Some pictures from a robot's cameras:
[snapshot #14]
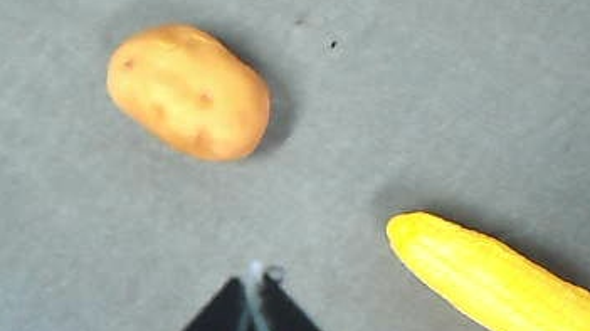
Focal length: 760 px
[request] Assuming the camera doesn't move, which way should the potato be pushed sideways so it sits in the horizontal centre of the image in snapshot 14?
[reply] right
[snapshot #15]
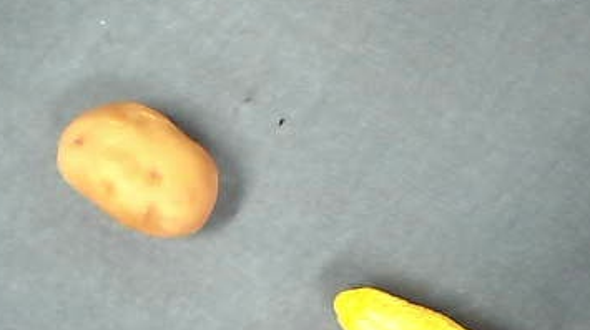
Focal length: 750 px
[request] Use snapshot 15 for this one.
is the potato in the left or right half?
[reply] left
